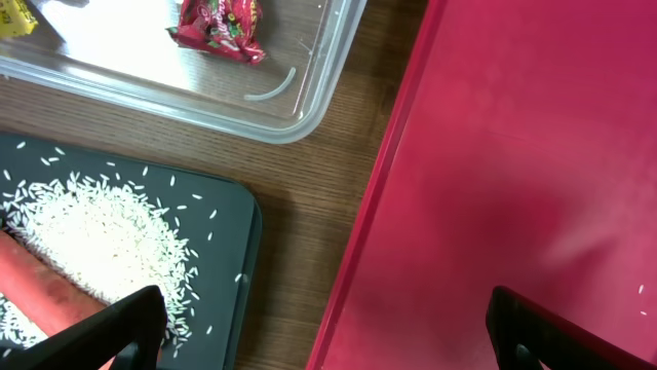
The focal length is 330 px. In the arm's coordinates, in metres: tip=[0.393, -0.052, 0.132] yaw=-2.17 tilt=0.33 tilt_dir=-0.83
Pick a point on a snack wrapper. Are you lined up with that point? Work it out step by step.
Snack wrapper: pixel (18, 24)
Where the gripper would land: (311, 207)
Offset right in the picture ≈ -0.170 m
Offset up in the picture ≈ 0.112 m
Picture right, in the arm's axes = (cos(yaw), sin(yaw)) = (cos(-2.17), sin(-2.17)) = (-0.564, -0.826)
Picture up, in the arm's axes = (-sin(yaw), cos(yaw)) = (0.826, -0.564)
Move = offset right × picture right + offset up × picture up = -0.170 × (-0.564, -0.826) + 0.112 × (0.826, -0.564) = (0.188, 0.077) m
Target = tip + move = (0.393, -0.052) + (0.188, 0.077) = (0.581, 0.025) m
Distance to move = √(0.188² + 0.077²) = 0.203 m
Lined up (within 0.02 m)? 0.203 ≥ 0.02, so no
